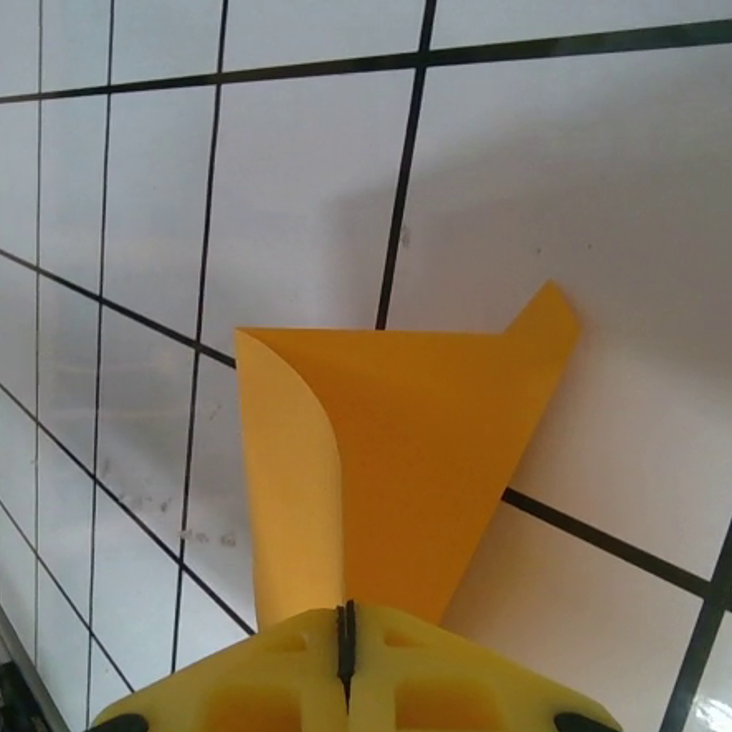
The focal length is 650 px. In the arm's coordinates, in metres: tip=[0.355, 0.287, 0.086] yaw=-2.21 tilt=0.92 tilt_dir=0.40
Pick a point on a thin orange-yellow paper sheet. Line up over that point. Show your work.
Thin orange-yellow paper sheet: at (387, 437)
Where the gripper would land: (602, 546)
Offset right in the image ≈ -0.022 m
Offset up in the image ≈ 0.026 m
Image right, in the arm's axes = (cos(yaw), sin(yaw)) = (cos(-2.21), sin(-2.21)) = (-0.597, -0.803)
Image up, in the arm's axes = (-sin(yaw), cos(yaw)) = (0.803, -0.597)
Move = offset right × image right + offset up × image up = -0.022 × (-0.597, -0.803) + 0.026 × (0.803, -0.597) = (0.034, 0.002) m
Goal = tip + move = (0.355, 0.287) + (0.034, 0.002) = (0.389, 0.289) m
Length of the move = √(0.034² + 0.002²) = 0.034 m
Lined up already (within 0.02 m)? 0.034 ≥ 0.02, so no
